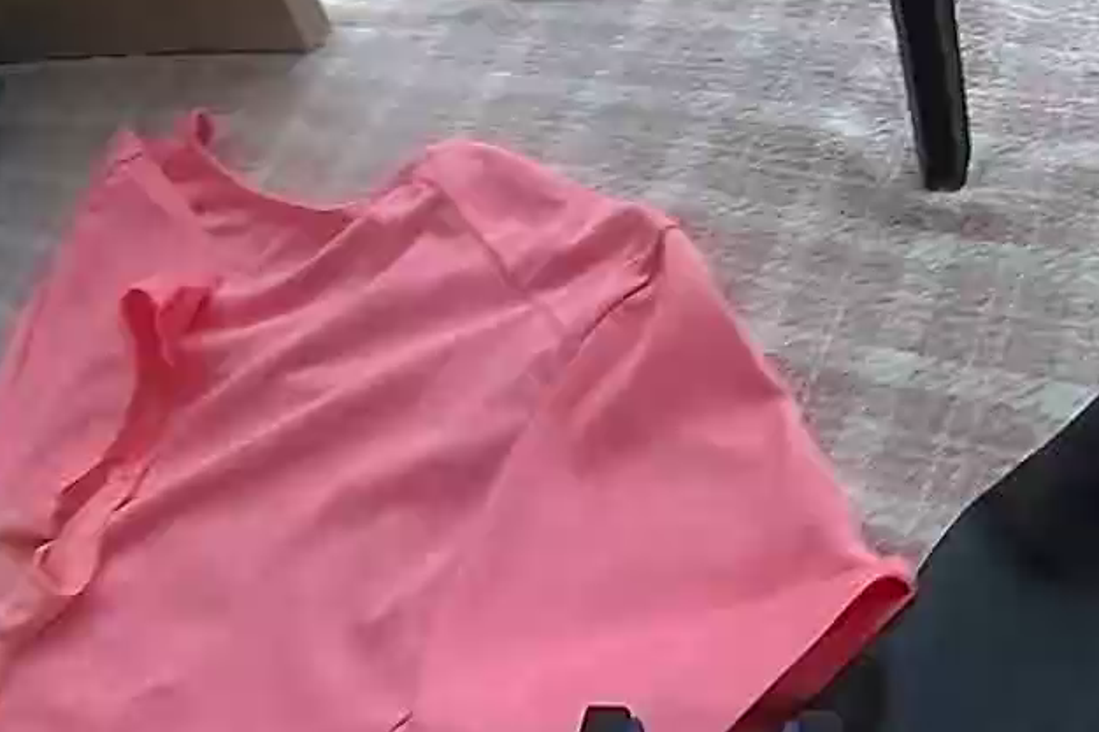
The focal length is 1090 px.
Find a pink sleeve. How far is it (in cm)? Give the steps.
Position in the image: (673, 560)
Opposite edges: (425, 679), (799, 417)
Apparent span = sqrt((799 - 425)^2 + (679 - 417)^2) = 457 px
Physical span ≈ 11.8 cm
Distance from the camera = focal length * physical span / apparent span = 1090 * 11.8 / 457 = 28.1 cm
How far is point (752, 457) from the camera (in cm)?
27.8
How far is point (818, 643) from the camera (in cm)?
22.8
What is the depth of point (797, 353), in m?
0.298
